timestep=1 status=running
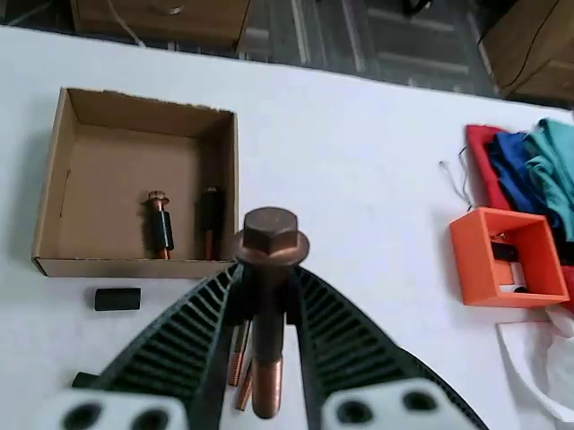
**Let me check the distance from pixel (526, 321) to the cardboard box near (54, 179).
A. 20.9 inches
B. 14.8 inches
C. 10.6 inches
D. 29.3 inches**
A

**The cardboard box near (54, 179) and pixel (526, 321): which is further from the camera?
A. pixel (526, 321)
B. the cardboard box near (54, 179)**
A

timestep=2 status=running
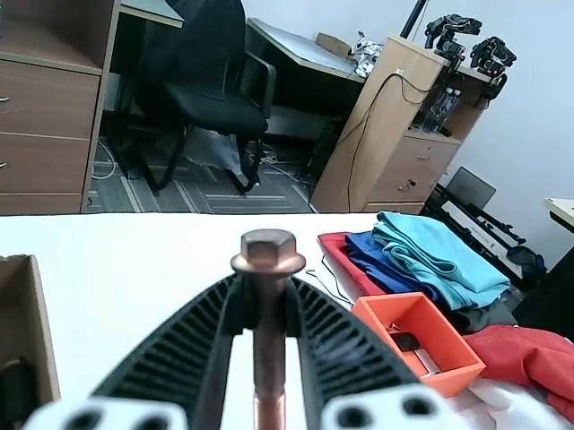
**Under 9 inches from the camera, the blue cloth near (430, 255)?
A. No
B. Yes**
A

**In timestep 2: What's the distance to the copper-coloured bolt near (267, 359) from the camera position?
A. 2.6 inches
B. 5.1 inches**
B

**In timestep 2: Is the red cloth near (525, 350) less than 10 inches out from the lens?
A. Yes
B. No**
B

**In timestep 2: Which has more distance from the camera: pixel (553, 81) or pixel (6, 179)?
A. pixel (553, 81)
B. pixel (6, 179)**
A

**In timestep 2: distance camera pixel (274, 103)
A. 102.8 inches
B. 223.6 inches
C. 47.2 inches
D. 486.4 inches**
A

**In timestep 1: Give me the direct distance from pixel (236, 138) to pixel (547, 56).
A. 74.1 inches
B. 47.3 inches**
A

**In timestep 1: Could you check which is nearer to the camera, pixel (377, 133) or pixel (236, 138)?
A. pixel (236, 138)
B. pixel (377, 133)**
A

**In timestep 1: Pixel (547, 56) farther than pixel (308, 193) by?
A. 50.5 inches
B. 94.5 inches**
A

